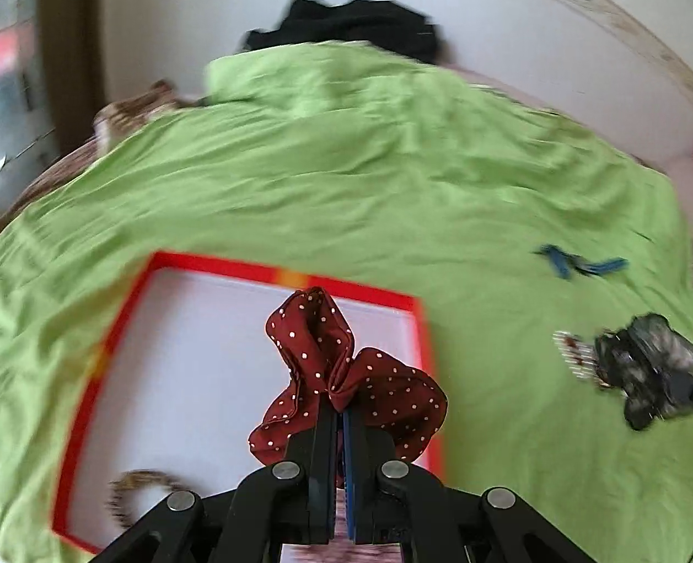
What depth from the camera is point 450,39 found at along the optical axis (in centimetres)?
65.4

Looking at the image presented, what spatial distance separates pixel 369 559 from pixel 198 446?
0.14 metres

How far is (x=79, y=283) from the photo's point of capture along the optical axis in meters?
0.27

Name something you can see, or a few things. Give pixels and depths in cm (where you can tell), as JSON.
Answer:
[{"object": "dark red polka-dot scrunchie", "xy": [343, 376], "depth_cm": 11.4}, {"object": "brown hair tie", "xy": [134, 492]}, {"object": "green bedspread", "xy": [343, 177], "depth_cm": 49.5}, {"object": "red-rimmed white tray", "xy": [123, 321], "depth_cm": 24.1}]

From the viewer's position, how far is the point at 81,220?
326mm

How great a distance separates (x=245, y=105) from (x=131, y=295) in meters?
0.45

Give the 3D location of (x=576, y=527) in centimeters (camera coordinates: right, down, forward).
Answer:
(22.1, 22.3, 19.7)

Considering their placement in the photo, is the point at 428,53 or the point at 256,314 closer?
the point at 256,314

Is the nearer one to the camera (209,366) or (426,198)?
(209,366)

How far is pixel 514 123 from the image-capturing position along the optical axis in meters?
0.52

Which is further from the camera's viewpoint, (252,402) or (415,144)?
(415,144)

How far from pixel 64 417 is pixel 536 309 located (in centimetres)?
52.0

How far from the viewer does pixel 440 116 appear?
20.42 inches

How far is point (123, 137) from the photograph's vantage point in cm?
46.4

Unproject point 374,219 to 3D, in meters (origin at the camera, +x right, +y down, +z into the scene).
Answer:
(0.036, -0.082, 0.442)

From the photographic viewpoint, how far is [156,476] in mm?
177

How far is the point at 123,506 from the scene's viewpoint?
155mm

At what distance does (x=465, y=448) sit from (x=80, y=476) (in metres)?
0.31
